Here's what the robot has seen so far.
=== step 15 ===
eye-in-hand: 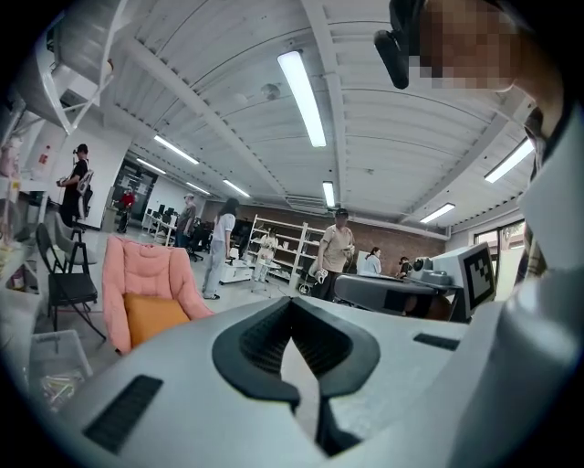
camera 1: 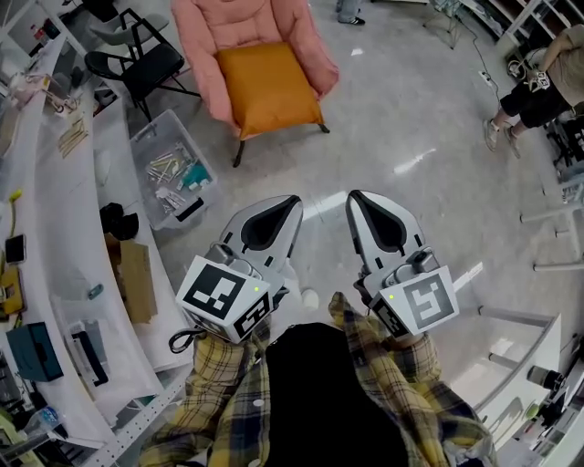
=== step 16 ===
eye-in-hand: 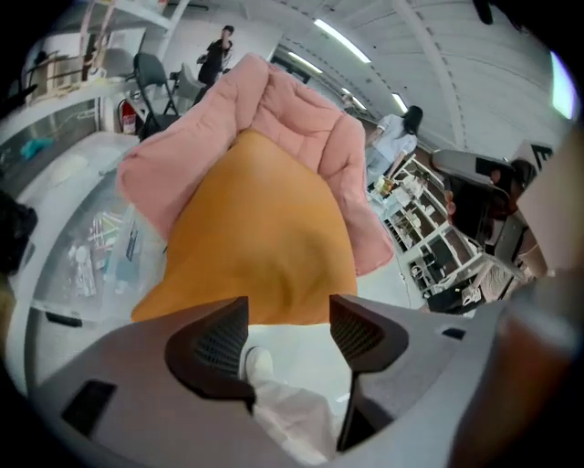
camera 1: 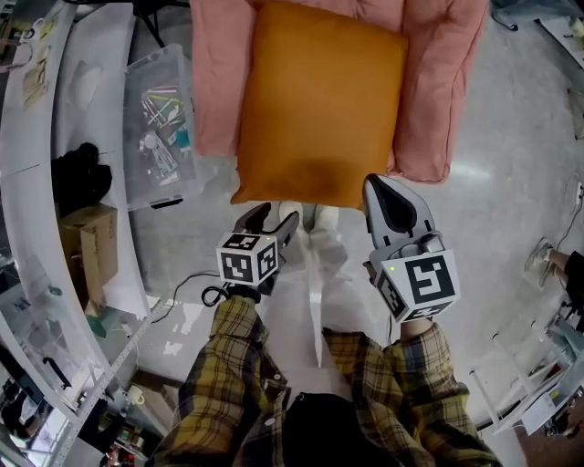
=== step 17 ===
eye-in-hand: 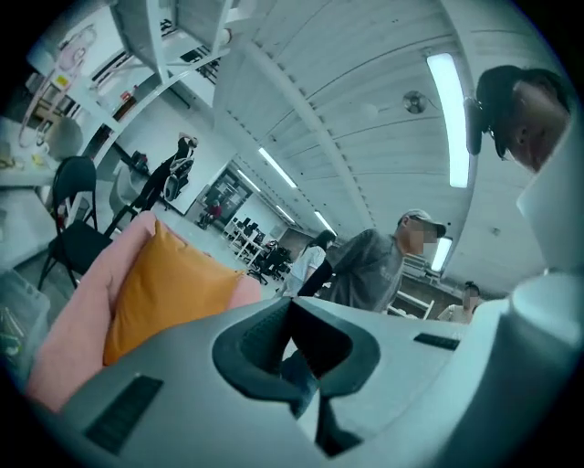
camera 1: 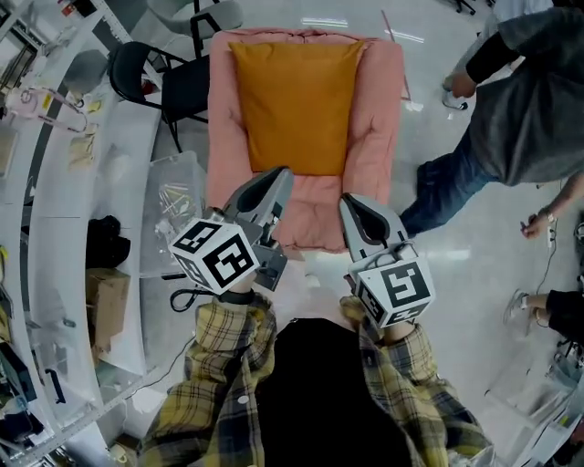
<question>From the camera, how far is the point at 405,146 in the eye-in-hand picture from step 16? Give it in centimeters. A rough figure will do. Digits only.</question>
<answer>112</answer>
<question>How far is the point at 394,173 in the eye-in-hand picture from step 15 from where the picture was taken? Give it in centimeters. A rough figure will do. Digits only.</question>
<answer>216</answer>
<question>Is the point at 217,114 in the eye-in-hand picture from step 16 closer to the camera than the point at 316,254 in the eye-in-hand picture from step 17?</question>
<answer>Yes</answer>
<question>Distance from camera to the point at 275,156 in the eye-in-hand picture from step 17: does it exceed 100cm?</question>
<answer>Yes</answer>
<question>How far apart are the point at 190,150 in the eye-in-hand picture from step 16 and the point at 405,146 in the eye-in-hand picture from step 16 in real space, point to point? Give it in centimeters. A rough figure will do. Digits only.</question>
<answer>189</answer>
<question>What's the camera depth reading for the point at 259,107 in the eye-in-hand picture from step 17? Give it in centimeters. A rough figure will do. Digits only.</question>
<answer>208</answer>
